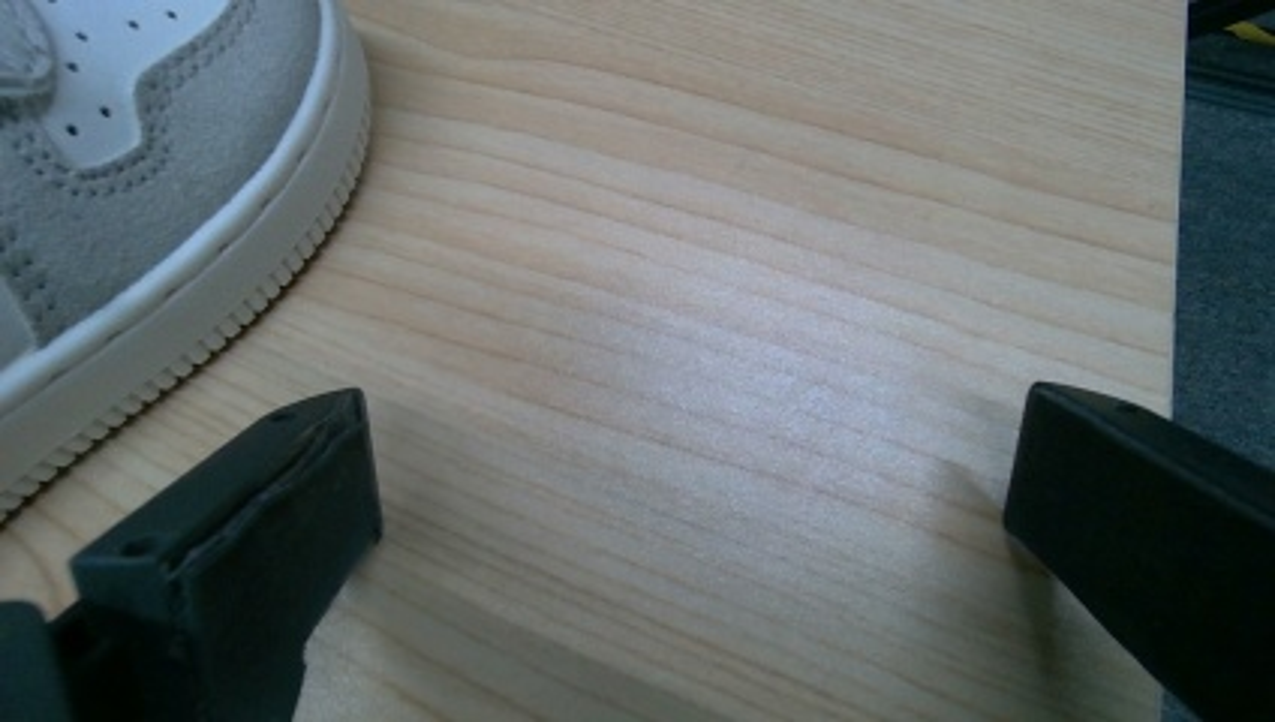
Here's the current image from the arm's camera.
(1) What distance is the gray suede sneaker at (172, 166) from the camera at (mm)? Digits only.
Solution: 93
